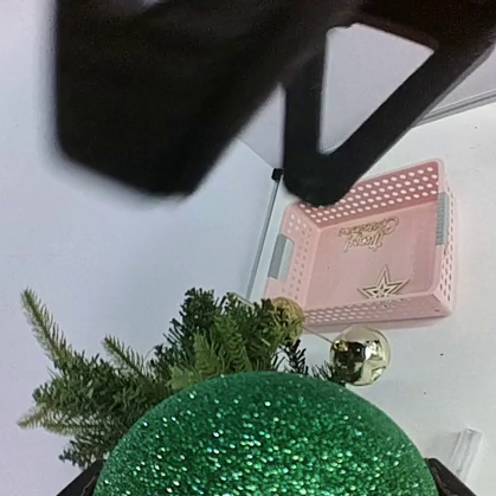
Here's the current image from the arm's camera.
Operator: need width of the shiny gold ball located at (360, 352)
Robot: 5.1 cm.
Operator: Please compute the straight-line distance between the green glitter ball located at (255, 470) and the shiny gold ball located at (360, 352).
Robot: 30.1 cm.
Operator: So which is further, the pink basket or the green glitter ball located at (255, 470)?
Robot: The pink basket.
